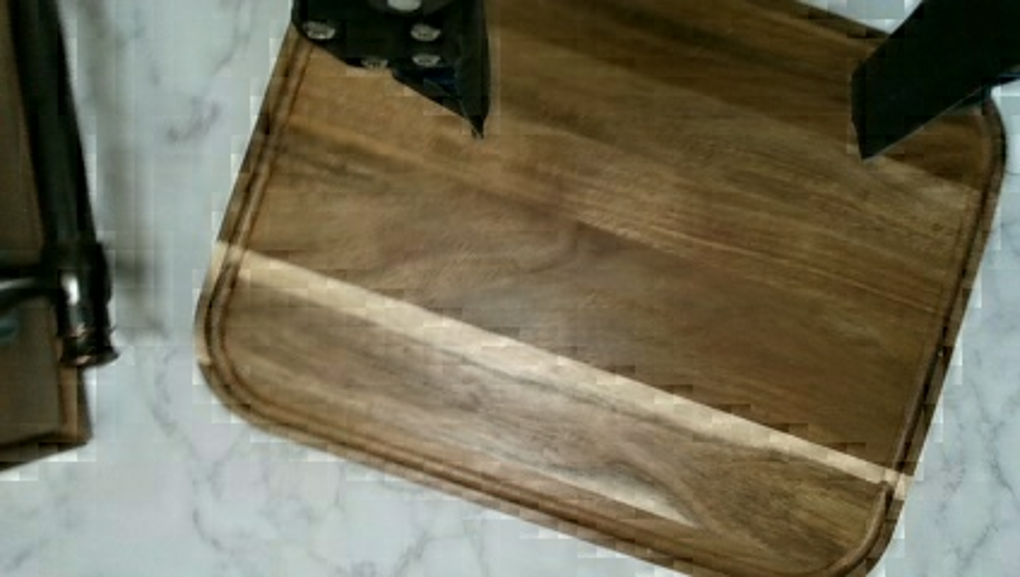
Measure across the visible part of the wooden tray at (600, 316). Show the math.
True span: about 38.9 cm
Edges: (258, 134), (946, 353)
Span in pixels = sqrt((946 - 258)^2 + (353 - 134)^2) = 722 px
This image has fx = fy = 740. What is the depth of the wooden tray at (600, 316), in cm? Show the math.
Depth = focal length * true span / span in pixels = 740 * 38.9 / 722 = 39.9 cm
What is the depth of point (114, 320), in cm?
41.0
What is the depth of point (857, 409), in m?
0.403
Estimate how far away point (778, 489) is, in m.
0.403
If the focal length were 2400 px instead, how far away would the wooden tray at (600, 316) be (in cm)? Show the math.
Depth = focal length * true span / span in pixels = 2400 * 38.9 / 722 = 129.3 cm
